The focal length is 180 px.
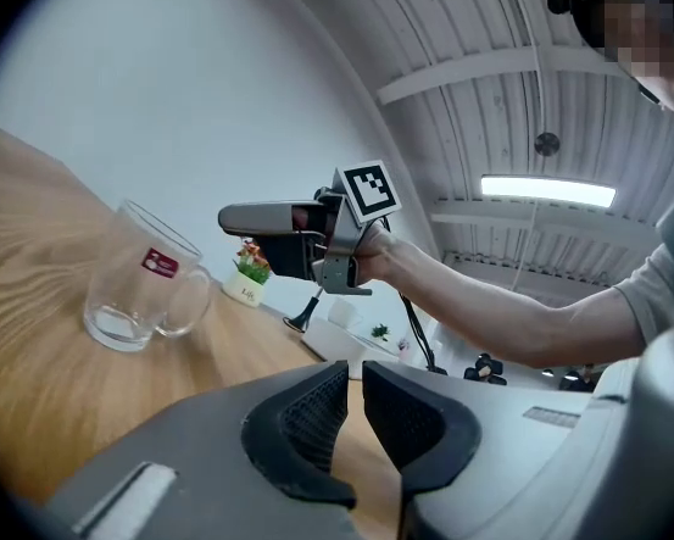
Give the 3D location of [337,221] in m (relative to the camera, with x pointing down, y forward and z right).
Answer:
(-0.050, 0.183, 0.000)

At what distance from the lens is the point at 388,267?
216mm

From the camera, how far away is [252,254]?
0.558 metres

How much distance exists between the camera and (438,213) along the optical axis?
2199 millimetres

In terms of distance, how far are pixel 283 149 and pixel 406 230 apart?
5.221ft

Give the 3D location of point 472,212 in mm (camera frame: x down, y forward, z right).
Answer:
(-704, 1877, 1668)

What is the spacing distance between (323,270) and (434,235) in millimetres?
2704

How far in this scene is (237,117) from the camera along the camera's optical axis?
82.3cm

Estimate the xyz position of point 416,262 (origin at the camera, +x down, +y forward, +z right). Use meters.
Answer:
(-0.008, 0.208, 0.095)

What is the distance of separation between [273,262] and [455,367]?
422.1cm

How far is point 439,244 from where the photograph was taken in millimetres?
2615

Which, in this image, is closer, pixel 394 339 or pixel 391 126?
pixel 391 126

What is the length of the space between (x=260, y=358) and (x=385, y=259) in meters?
0.232

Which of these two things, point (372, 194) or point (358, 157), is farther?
point (358, 157)

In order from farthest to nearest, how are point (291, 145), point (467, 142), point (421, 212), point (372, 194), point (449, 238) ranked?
point (449, 238)
point (421, 212)
point (467, 142)
point (291, 145)
point (372, 194)

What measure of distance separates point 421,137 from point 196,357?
2426 mm

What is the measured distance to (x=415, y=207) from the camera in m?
2.107

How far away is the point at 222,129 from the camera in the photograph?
799 mm

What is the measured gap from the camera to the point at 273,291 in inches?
47.20

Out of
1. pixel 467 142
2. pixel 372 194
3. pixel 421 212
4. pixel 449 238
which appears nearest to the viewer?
pixel 372 194

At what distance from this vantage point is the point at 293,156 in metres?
1.099

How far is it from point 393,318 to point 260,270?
199.0 centimetres

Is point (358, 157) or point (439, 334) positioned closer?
point (358, 157)
